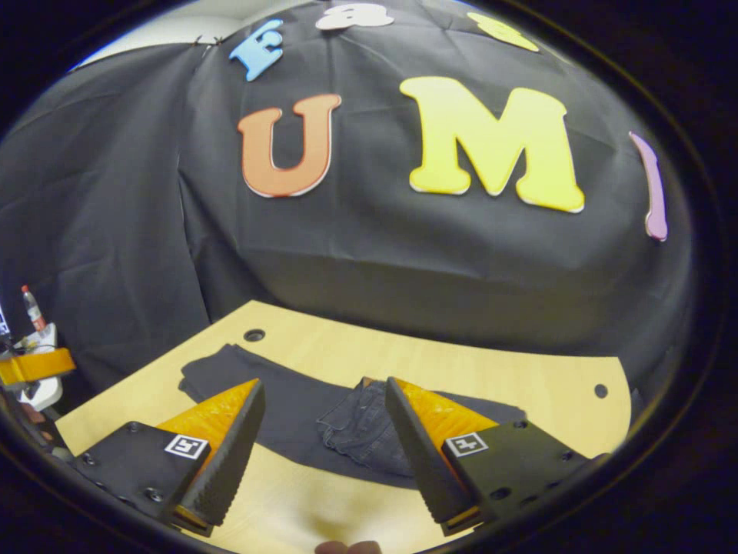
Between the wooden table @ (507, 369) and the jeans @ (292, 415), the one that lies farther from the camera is the wooden table.
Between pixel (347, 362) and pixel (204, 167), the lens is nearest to pixel (347, 362).
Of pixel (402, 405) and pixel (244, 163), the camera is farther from pixel (244, 163).
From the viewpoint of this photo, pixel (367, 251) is 53 cm away.
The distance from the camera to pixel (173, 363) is 38 cm.
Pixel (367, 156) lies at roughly 46 cm from the camera.
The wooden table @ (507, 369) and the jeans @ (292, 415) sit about 45 cm from each other.
